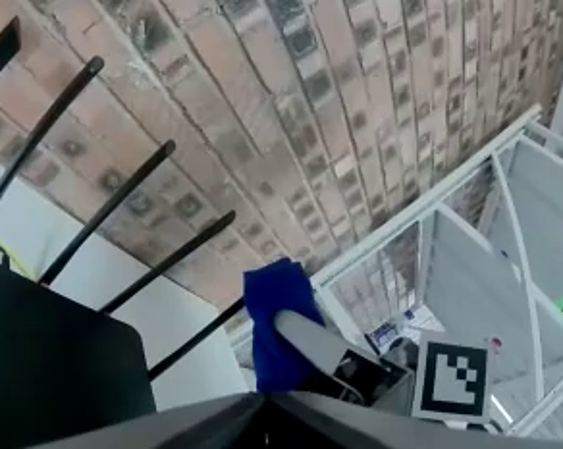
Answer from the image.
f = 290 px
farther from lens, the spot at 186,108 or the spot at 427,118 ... The spot at 427,118.
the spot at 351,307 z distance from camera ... 1.246 m.
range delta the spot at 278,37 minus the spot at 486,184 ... -0.724 m.
